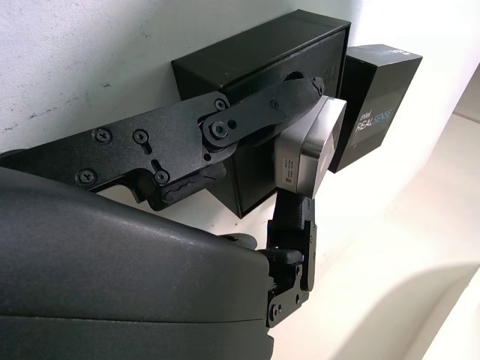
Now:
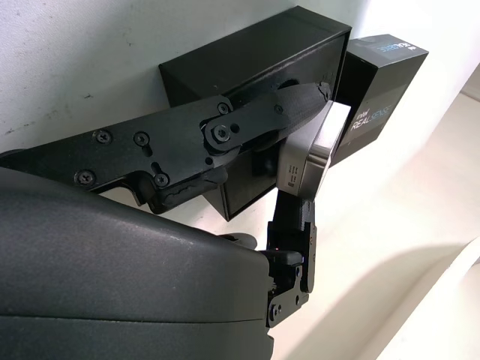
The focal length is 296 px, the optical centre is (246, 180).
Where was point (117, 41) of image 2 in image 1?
[135, 32]
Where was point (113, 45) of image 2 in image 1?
[131, 36]
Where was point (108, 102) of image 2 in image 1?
[125, 92]
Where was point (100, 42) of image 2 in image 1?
[119, 32]
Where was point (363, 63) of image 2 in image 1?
[362, 64]
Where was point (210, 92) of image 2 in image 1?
[223, 77]
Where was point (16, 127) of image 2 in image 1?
[39, 111]
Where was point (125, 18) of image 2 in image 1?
[143, 10]
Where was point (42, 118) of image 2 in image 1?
[63, 104]
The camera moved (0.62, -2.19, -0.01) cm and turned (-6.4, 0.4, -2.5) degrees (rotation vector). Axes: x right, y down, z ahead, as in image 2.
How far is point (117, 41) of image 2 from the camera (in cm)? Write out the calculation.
In image 1: (135, 32)
Lens distortion: small
Corrected for the turn = (135, 32) rotated by (6.4, -0.4, 2.5) degrees = (133, -18)
Parallax in y = -18 - 41 = -59 px
Pixels from centre = -18 - 180 = -198 px
Depth = (focal length * move down - pixels from centre * move ahead) / parallax = (296 * (-2.19) - (-198) * (-0.01)) / (-59) = (-648.24 - 1.98) / (-59) = -650.22 / (-59) = 11.0 cm
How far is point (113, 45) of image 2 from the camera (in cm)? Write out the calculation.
In image 1: (131, 36)
Lens distortion: small
Corrected for the turn = (131, 36) rotated by (6.4, -0.4, 2.5) degrees = (129, -13)
Parallax in y = -13 - 45 = -58 px
Pixels from centre = -13 - 180 = -193 px
Depth = (focal length * move down - pixels from centre * move ahead) / parallax = (296 * (-2.19) - (-193) * (-0.01)) / (-58) = (-648.24 - 1.93) / (-58) = -650.17 / (-58) = 11.2 cm
